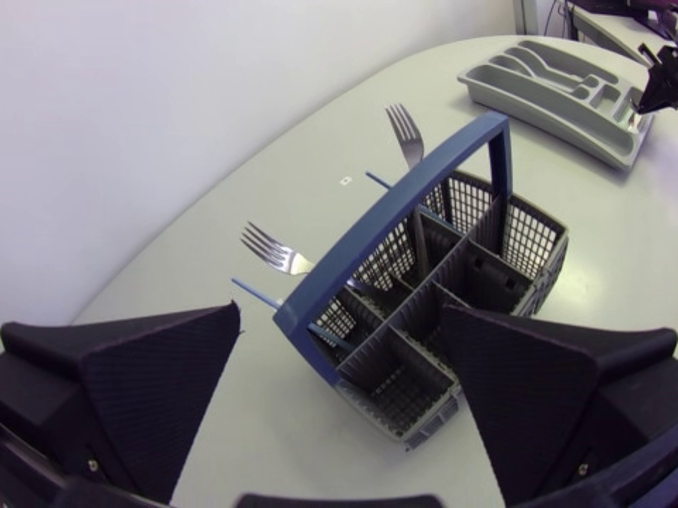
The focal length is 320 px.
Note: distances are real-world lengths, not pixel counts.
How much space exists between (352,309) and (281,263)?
0.08m

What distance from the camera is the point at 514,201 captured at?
0.26m

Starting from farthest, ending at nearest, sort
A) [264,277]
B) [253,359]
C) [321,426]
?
[264,277] → [253,359] → [321,426]

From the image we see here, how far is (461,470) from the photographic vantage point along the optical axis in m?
0.24

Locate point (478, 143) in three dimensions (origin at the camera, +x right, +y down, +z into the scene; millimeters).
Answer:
(90, -70, 183)

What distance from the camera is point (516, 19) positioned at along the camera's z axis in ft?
2.14

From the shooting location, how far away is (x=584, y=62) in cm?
44.2

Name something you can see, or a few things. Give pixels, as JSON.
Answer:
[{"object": "basket", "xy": [442, 298]}]

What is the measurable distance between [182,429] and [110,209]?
669 mm

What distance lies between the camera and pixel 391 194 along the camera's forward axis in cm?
17.2

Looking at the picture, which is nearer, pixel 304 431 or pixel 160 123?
pixel 304 431

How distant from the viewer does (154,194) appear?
0.60m

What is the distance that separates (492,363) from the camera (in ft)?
0.24

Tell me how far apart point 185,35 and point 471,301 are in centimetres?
64.4

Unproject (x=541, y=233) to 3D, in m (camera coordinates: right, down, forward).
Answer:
(0.192, -0.016, 0.260)

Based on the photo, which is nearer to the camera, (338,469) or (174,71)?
(338,469)

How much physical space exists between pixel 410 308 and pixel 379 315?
0.087 ft

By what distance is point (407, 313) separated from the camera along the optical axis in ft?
0.84
